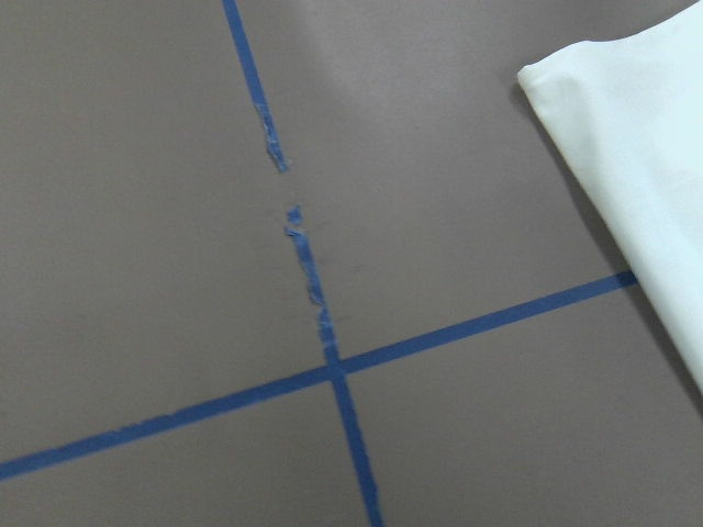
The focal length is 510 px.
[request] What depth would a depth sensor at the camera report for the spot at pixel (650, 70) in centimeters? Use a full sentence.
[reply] In camera coordinates, the spot at pixel (650, 70) has a depth of 40.1 cm.
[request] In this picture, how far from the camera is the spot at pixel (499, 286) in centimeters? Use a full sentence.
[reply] The spot at pixel (499, 286) appears at a camera distance of 34.2 cm.
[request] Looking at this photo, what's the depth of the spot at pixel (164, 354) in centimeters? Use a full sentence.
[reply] The camera sees the spot at pixel (164, 354) at a depth of 31.7 cm.
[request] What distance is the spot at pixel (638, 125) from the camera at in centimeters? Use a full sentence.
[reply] Seen from the camera, the spot at pixel (638, 125) lies at a depth of 38.3 cm.
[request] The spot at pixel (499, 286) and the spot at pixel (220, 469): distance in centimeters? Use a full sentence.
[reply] Measured in 3D, the distance from the spot at pixel (499, 286) to the spot at pixel (220, 469) is 20.9 cm.
